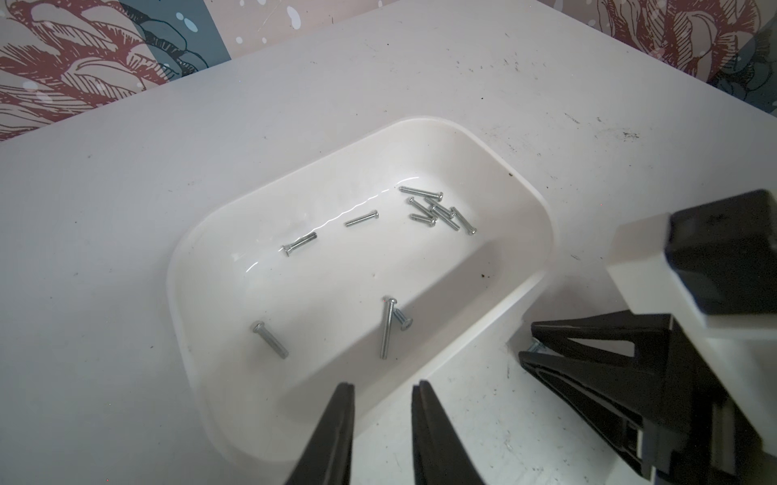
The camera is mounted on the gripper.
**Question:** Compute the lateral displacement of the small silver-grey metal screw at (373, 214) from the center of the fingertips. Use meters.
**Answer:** Left by 0.010 m.

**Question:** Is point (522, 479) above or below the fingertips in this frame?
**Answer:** Below.

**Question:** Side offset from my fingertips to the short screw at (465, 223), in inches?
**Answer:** Right by 3.1 in.

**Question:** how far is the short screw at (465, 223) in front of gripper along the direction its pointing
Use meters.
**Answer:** 0.179 m.

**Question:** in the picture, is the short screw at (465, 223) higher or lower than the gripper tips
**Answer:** Higher.

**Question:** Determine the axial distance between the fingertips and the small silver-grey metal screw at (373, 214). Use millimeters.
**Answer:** 185 mm.

